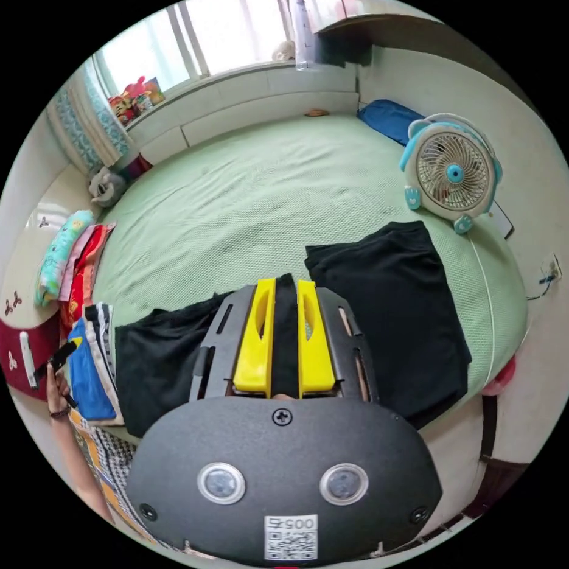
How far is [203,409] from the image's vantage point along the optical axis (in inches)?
1.75

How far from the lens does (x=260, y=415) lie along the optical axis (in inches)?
1.75

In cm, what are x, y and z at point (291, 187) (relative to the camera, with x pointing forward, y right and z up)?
(45.6, 2.0, 28.5)

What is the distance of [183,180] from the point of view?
64.4cm

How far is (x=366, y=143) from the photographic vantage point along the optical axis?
54.8 cm

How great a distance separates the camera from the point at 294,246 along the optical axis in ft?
1.18

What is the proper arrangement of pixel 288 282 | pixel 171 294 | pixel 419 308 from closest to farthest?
pixel 419 308 → pixel 288 282 → pixel 171 294

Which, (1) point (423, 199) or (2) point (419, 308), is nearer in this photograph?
(2) point (419, 308)

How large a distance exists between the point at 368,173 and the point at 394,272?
1.330 ft

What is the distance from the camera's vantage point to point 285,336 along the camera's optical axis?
280 millimetres

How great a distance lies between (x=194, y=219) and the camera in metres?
0.47

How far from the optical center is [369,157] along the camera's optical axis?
0.49 meters

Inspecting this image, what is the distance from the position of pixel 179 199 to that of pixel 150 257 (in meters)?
0.28

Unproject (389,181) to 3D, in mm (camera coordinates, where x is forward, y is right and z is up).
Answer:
(418, 326, 324)

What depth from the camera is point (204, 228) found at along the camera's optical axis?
439 mm

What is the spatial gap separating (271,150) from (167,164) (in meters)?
0.79

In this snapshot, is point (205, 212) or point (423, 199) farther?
point (205, 212)

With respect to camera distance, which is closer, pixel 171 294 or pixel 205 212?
pixel 171 294

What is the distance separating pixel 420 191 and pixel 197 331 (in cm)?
63.0

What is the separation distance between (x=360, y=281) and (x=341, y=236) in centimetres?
14.2

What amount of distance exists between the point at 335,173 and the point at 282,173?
17.3 cm

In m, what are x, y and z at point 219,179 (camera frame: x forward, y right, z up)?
(0.572, -0.254, 0.411)

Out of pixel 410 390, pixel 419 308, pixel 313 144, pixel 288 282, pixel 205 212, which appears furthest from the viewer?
pixel 313 144
